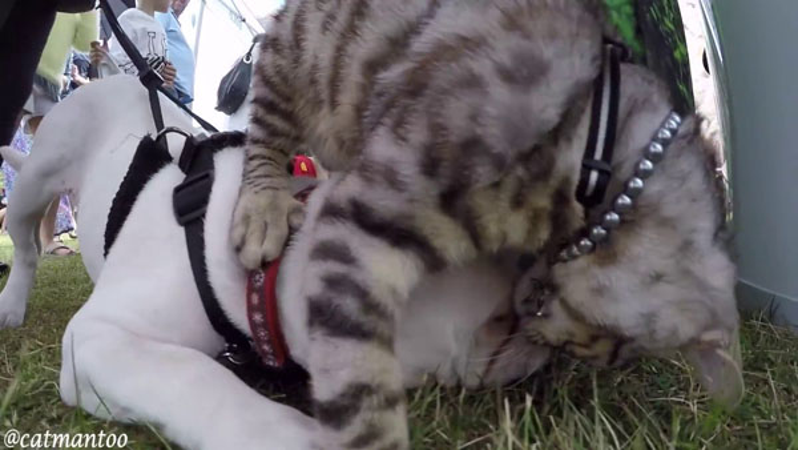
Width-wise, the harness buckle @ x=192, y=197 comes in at two centimetres.
